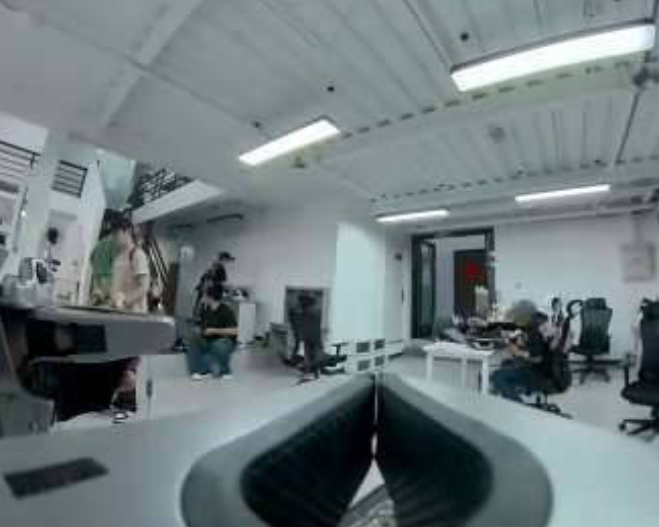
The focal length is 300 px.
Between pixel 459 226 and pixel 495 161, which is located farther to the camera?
pixel 459 226

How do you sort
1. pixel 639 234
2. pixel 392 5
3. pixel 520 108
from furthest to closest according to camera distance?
pixel 639 234, pixel 520 108, pixel 392 5

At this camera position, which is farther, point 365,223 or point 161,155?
point 365,223

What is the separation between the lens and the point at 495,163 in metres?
3.332

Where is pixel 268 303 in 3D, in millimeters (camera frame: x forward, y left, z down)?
(5261, 1035, 677)

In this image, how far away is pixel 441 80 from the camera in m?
2.063

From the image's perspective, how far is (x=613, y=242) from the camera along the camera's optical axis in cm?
356.8

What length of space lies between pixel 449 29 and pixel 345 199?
3268 mm

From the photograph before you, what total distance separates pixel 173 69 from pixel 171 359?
3.313m

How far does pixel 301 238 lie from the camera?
5.007 metres

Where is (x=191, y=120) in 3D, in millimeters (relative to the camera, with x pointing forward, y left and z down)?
(2989, 1516, -1483)

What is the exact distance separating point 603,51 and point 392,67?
1463 mm

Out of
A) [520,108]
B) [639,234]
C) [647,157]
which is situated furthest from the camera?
[639,234]

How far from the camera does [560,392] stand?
212.9 centimetres

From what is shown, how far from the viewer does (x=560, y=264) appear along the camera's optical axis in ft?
13.288

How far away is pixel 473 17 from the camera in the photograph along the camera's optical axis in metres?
1.410

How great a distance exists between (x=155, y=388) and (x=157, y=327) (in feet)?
12.800

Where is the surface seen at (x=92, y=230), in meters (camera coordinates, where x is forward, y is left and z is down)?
(4.474, 3.888, -0.446)

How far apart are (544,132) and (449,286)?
9.942 ft

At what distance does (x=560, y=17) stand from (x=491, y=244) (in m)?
3.902

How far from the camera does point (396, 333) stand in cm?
533.9

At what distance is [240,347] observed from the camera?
472.9 cm
